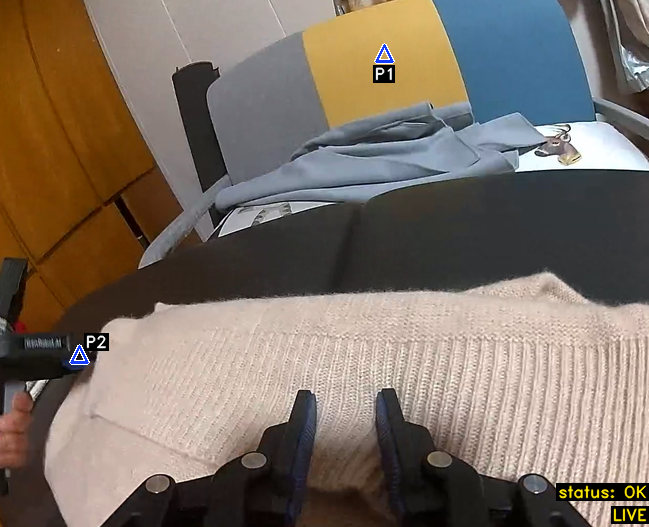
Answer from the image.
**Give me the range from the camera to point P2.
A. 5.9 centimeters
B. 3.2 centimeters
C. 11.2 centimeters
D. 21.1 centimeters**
D.

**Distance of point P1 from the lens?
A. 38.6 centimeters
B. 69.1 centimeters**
B.

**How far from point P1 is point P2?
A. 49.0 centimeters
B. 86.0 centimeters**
B.

